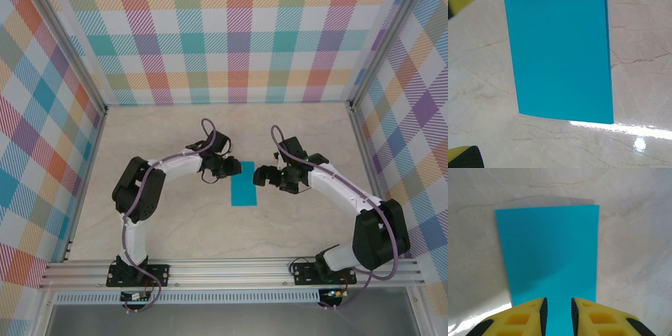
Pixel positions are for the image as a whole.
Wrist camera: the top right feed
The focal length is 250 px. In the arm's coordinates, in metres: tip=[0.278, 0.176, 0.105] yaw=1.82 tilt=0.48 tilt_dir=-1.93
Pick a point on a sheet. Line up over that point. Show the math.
Sheet: at (557, 14)
Where the gripper would land: (652, 90)
Gap right in the picture ≈ -0.078 m
Gap up in the picture ≈ 0.055 m
Picture right, in the arm's axes = (cos(yaw), sin(yaw)) = (cos(1.82), sin(1.82)) = (-0.247, 0.969)
Picture up, in the arm's axes = (-sin(yaw), cos(yaw)) = (-0.969, -0.247)
Move = gap right × picture right + gap up × picture up = -0.078 × (-0.247, 0.969) + 0.055 × (-0.969, -0.247) = (-0.034, -0.089) m
Goal = tip + move = (0.278, 0.176) + (-0.034, -0.089) = (0.244, 0.087) m
Distance to move = √((-0.034)² + (-0.089)²) = 0.095 m
Lined up already (within 0.02 m)? 0.095 ≥ 0.02, so no
